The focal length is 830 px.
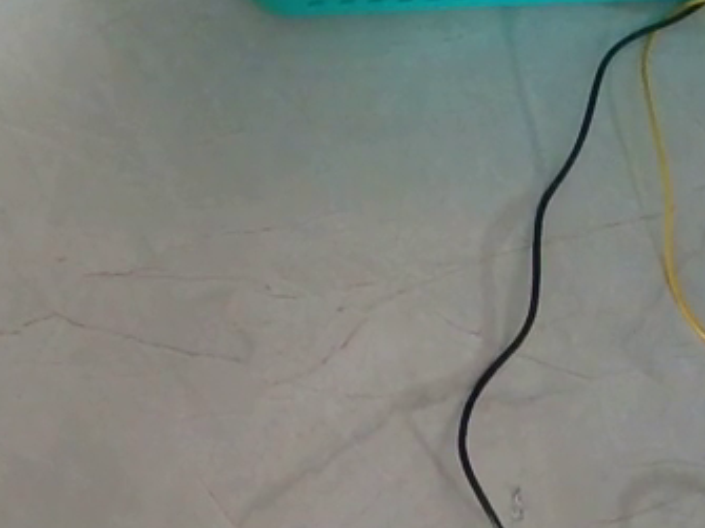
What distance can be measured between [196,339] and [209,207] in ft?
0.144

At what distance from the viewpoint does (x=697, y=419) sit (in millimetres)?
310

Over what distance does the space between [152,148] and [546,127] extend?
0.470 ft

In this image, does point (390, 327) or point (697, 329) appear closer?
point (390, 327)

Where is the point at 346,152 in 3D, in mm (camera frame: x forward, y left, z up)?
(290, 3, 37)

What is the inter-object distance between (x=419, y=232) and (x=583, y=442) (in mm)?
92

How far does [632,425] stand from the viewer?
30.0 cm

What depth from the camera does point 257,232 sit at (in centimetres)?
27.2

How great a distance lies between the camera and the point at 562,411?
29.3cm

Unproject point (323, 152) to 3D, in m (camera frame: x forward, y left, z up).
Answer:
(0.287, 0.011, 0.037)

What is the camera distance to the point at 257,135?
28.0 cm

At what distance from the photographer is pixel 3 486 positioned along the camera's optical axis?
0.742 ft

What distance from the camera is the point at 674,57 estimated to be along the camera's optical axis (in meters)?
0.345

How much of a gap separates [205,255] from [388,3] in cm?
10.5

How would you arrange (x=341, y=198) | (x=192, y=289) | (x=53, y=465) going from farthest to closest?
(x=341, y=198)
(x=192, y=289)
(x=53, y=465)

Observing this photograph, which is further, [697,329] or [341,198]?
[697,329]

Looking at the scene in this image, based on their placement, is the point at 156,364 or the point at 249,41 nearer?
the point at 156,364

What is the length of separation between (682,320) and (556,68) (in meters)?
0.103

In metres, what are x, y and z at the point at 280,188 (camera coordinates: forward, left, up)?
(0.279, 0.024, 0.025)

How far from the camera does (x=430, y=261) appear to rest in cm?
29.0

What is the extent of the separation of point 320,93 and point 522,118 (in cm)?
7.6

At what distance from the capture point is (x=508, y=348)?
291 mm

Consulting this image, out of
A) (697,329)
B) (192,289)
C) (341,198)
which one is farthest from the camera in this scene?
(697,329)
